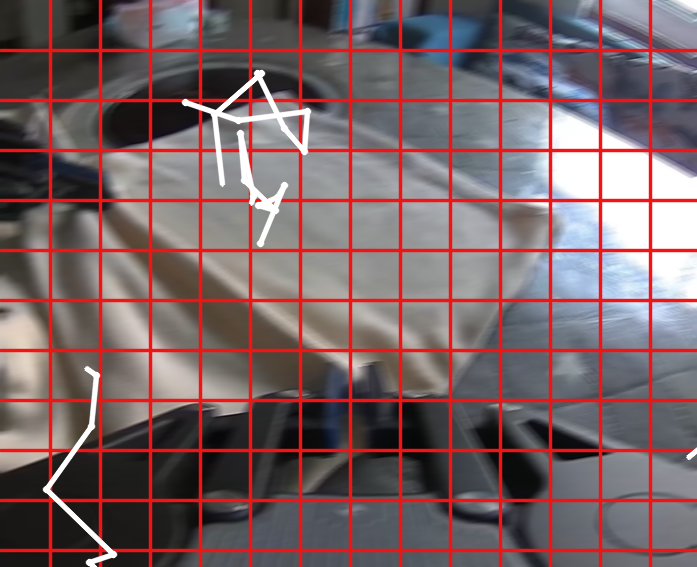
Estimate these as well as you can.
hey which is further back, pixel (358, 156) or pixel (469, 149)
pixel (469, 149)
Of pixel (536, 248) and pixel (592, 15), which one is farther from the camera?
pixel (592, 15)
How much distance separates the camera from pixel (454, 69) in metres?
around 0.567 metres
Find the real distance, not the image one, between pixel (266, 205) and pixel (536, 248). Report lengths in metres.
around 0.174 metres
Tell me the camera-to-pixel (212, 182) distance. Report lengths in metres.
around 0.284 metres
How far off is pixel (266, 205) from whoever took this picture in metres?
around 0.269 metres
